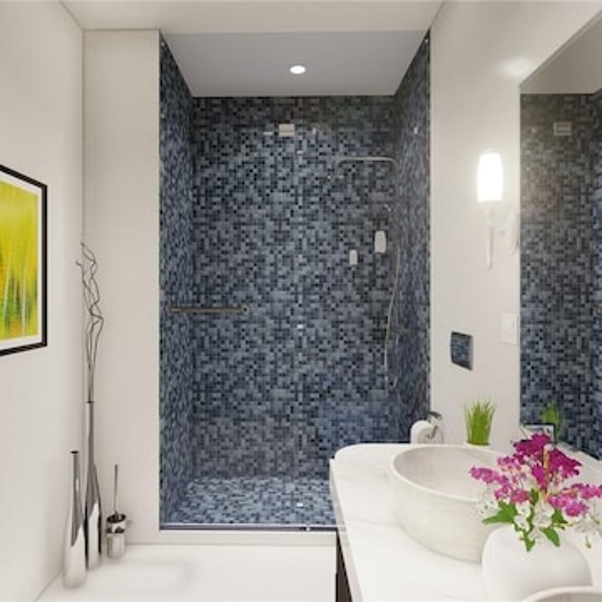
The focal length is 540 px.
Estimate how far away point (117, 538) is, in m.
2.631
